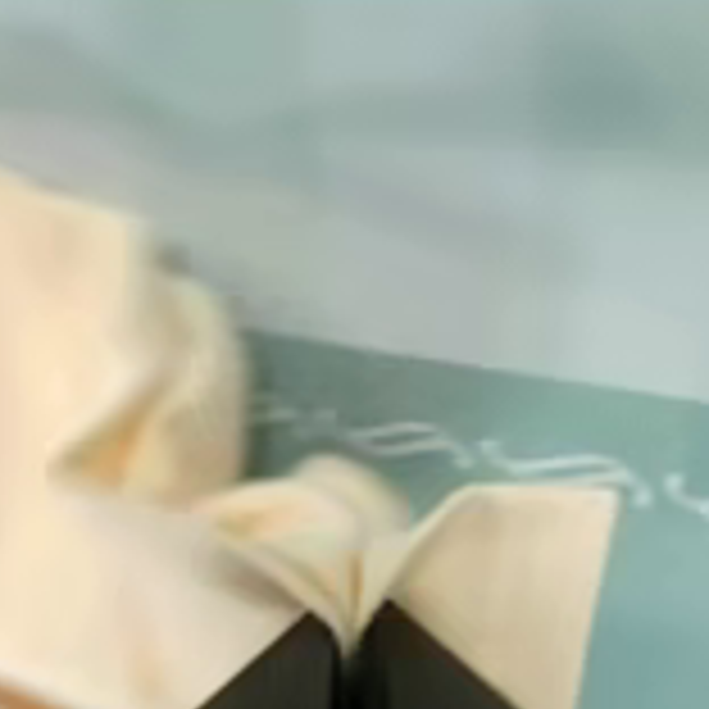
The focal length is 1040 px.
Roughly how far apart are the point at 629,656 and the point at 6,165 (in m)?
0.177

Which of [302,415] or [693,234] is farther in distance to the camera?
[302,415]

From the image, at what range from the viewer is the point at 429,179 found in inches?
7.67

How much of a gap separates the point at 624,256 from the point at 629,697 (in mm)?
102

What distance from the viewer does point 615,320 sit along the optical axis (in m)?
0.193

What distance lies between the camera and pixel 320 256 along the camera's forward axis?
21.4 centimetres

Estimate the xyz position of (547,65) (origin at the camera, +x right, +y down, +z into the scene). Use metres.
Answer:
(0.031, -0.047, 0.174)

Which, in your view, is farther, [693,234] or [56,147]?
[56,147]

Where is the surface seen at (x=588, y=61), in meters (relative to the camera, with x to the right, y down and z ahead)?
(0.037, -0.047, 0.171)

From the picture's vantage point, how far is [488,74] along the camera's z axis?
17.9cm

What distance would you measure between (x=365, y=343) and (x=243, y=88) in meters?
0.057

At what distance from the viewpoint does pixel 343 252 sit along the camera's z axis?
211mm

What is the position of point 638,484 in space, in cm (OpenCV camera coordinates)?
(5.6, 2.6, 20.7)

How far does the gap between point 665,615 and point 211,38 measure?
14.7 centimetres

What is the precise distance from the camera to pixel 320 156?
20.2 centimetres

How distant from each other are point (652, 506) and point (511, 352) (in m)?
0.042

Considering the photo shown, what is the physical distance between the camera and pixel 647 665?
0.727 ft

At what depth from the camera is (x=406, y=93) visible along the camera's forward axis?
18.8cm

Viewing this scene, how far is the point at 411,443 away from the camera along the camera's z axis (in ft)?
0.742

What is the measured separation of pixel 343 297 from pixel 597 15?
0.250 ft

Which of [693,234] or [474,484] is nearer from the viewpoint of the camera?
[693,234]
